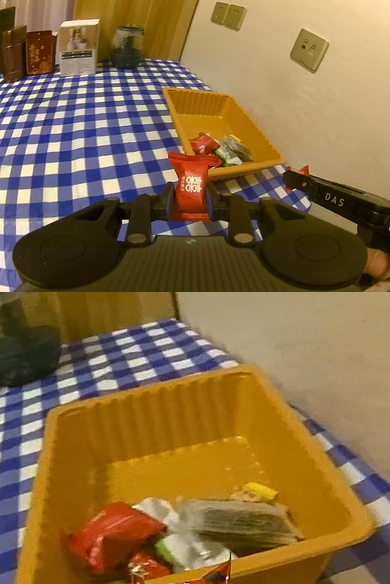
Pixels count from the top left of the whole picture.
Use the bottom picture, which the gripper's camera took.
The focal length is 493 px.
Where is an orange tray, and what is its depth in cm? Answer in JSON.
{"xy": [74, 477], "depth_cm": 43.8}
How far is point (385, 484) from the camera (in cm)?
39.6
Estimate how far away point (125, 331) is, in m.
0.860
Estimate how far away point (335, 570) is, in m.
0.330
